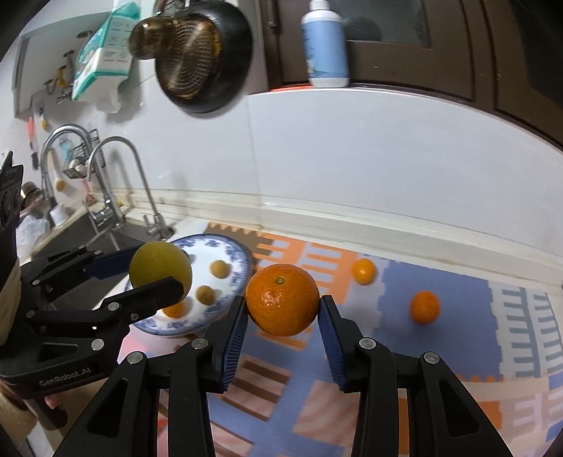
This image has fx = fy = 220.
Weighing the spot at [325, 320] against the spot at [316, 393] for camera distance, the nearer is the spot at [325, 320].
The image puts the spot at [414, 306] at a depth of 22 centimetres.
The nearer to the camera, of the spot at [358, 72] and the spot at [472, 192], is the spot at [472, 192].
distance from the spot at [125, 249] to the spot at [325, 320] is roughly 16 centimetres
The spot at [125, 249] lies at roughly 15 centimetres from the camera.
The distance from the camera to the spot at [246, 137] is 36 centimetres.
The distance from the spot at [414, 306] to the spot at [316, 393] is 15 centimetres.
